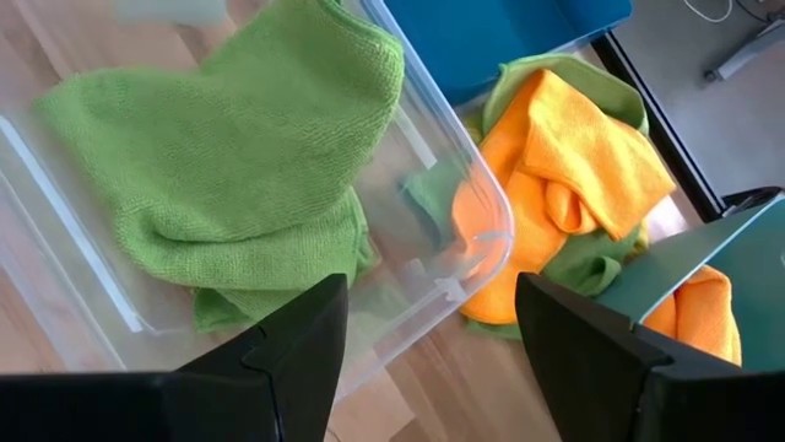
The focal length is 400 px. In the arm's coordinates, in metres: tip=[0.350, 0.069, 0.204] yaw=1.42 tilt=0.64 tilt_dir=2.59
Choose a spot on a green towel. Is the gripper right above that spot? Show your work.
Green towel: at (234, 147)
Going straight down, the gripper lands at: (334, 305)
Gap right in the picture ≈ -0.070 m
Gap up in the picture ≈ 0.079 m
Picture right, in the arm's axes = (cos(yaw), sin(yaw)) = (cos(1.42), sin(1.42)) = (0.150, 0.989)
Picture up, in the arm's axes = (-sin(yaw), cos(yaw)) = (-0.989, 0.150)
Move = gap right · picture right + gap up · picture up = -0.070 · (0.150, 0.989) + 0.079 · (-0.989, 0.150) = (-0.089, -0.057) m
Goal = tip + move = (0.350, 0.069) + (-0.089, -0.057) = (0.261, 0.012) m
Length of the move = √((-0.089)² + (-0.057)²) = 0.106 m
Lined up (within 0.02 m)? 0.106 ≥ 0.02, so no
